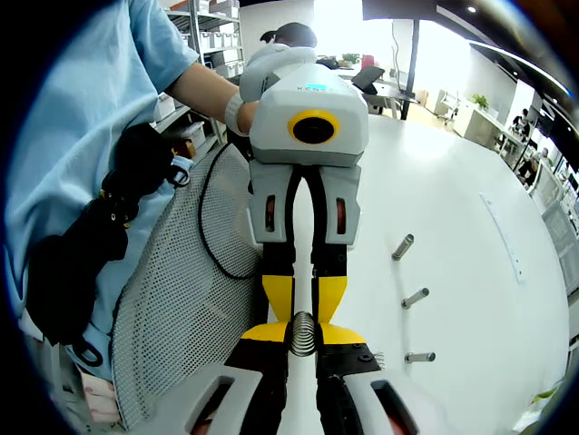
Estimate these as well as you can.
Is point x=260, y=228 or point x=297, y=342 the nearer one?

point x=297, y=342

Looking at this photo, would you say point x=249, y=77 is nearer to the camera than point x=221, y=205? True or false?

True

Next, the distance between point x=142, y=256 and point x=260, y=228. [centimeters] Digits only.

13.8

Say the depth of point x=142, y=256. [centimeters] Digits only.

15.3

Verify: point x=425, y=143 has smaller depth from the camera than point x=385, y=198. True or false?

False

